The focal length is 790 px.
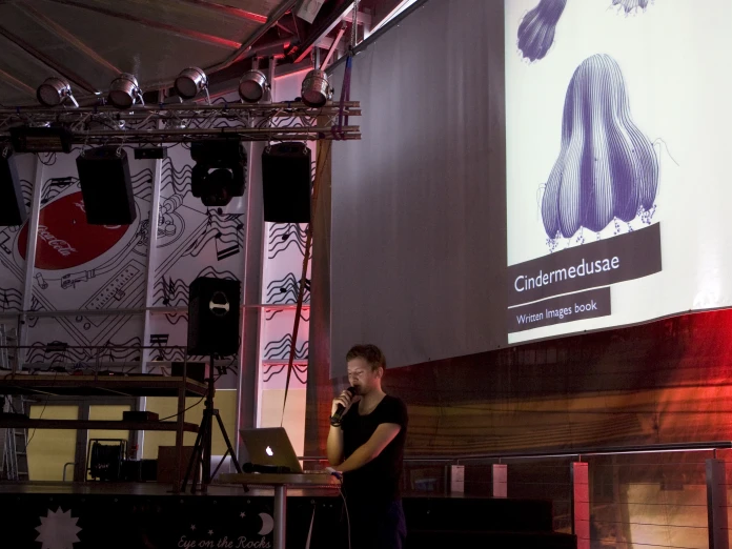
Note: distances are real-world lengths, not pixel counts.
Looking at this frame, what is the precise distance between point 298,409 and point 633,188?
21.5 ft

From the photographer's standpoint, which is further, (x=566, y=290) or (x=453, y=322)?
(x=453, y=322)

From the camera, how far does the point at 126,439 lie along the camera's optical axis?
426 inches

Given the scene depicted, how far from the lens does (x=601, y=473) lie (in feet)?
17.8

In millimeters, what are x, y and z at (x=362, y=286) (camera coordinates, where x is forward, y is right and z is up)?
(7816, -37, -119)

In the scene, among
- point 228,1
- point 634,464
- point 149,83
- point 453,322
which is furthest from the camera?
point 149,83

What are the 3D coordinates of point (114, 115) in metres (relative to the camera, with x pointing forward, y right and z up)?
(7.49, -2.38, 1.51)

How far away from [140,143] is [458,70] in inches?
124

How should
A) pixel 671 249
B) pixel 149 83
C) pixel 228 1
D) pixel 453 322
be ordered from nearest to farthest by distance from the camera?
pixel 671 249 → pixel 453 322 → pixel 228 1 → pixel 149 83

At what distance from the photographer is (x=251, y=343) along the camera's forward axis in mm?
10622

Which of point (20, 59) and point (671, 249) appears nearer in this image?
point (671, 249)

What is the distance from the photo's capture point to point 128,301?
440 inches

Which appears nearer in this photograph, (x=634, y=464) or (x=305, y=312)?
(x=634, y=464)

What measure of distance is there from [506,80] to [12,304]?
27.6ft

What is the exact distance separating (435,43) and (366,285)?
7.80ft

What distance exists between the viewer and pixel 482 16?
6730mm

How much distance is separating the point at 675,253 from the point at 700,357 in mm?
877

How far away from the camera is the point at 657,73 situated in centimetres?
462

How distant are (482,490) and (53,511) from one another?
3521 millimetres

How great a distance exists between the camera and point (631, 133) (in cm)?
477

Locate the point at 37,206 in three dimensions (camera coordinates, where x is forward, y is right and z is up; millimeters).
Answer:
(11707, -4859, 1003)

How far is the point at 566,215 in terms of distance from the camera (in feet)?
17.2

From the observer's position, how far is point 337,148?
8724 millimetres
